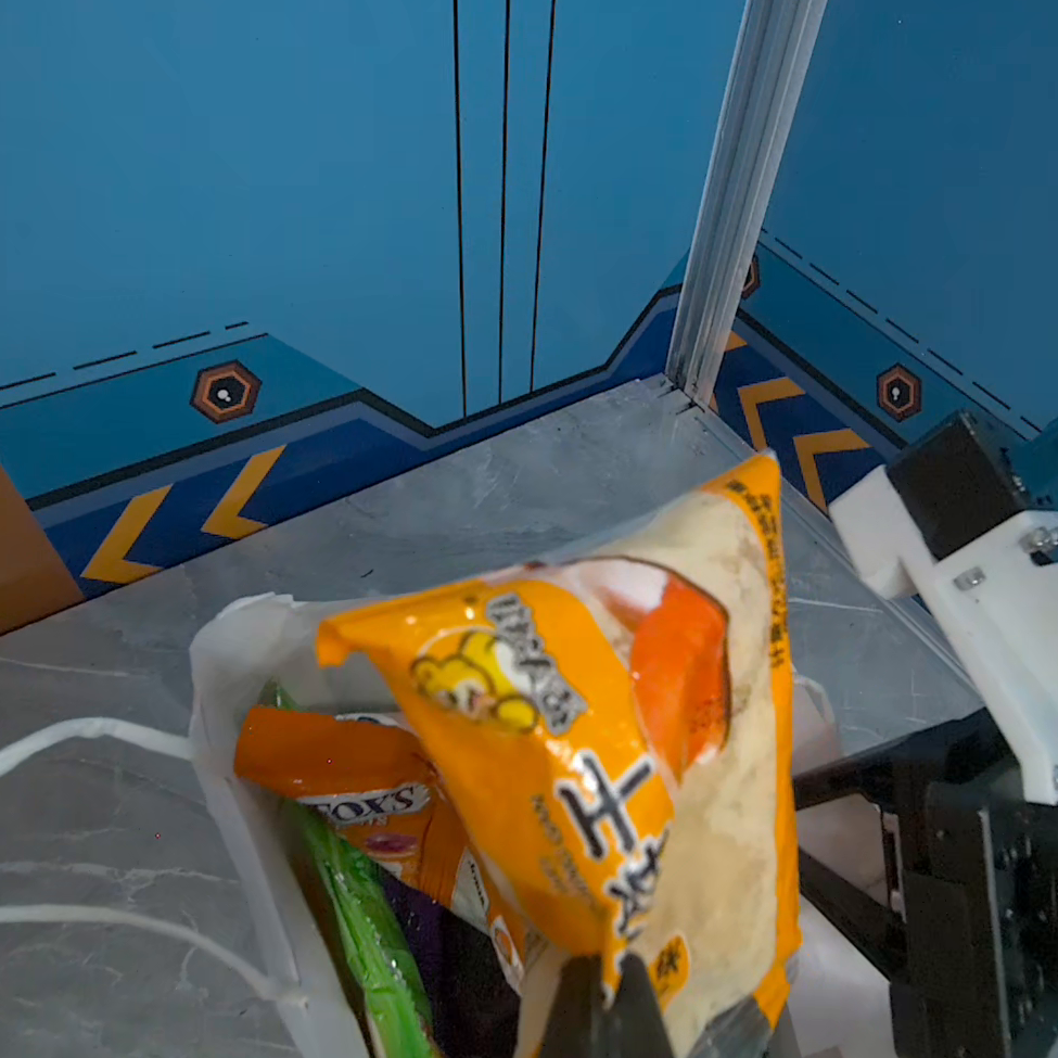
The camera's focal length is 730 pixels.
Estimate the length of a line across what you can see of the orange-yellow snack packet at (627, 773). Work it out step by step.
True span: about 7.0 cm
Edges: (549, 564), (719, 1016)
Apparent span = sqrt((719 - 549)^2 + (1016 - 564)^2) = 483 px
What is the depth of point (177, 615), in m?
0.525
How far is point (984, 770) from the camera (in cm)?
17.7
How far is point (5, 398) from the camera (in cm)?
42.8
